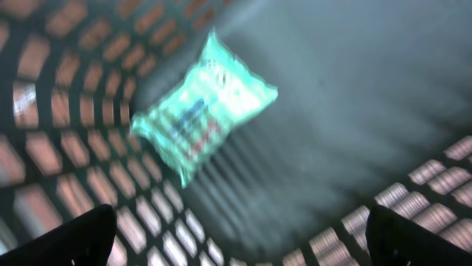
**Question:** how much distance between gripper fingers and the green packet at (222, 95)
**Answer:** About 148 millimeters.

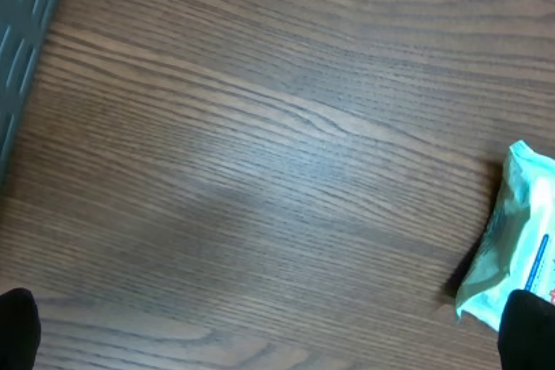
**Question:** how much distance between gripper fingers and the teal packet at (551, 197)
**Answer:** About 268 millimeters.

